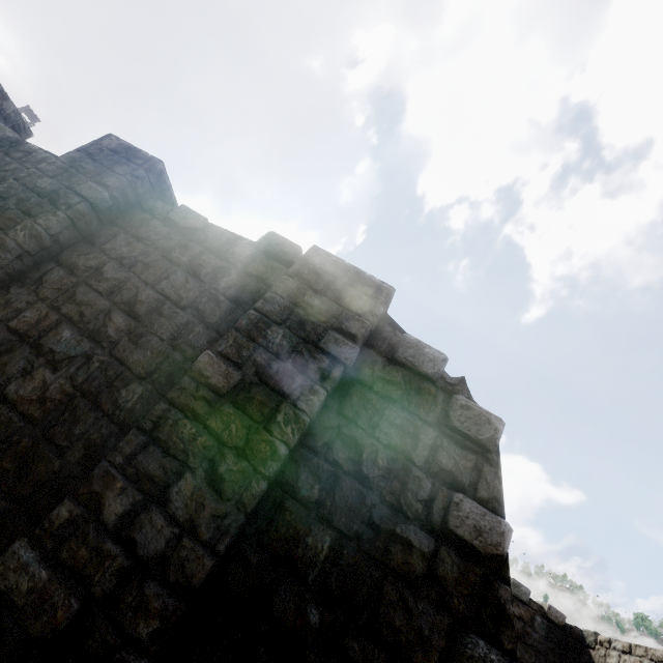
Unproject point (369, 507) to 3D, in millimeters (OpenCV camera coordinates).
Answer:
(366, 1700, 3209)

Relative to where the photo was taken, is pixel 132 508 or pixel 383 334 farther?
pixel 383 334

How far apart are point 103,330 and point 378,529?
12.5ft

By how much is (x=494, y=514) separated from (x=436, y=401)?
47.8 inches

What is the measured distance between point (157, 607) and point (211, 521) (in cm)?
60

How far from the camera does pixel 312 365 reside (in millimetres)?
3537

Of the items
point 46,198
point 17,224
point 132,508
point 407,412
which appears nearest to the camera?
point 132,508

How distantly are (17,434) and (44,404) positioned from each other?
1.10ft

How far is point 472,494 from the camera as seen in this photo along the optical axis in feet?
11.0

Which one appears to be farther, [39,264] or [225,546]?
[39,264]

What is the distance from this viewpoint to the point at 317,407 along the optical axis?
336 cm

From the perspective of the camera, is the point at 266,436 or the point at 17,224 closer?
the point at 266,436

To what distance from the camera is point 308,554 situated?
2.96 m

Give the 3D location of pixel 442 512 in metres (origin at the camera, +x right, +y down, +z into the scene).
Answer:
(1.09, 1.77, 3.24)

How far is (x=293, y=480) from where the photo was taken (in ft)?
10.8

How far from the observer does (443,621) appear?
2793 millimetres

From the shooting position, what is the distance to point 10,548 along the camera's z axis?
2.47 metres

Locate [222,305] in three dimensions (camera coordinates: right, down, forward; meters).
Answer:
(-1.43, -0.35, 4.34)

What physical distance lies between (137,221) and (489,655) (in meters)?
6.49

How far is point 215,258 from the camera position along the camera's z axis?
4.78 m

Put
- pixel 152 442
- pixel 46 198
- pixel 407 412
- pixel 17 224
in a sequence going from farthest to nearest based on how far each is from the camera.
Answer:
pixel 46 198 → pixel 17 224 → pixel 407 412 → pixel 152 442

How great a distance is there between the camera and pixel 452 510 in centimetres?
321

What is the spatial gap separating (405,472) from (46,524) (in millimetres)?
3101
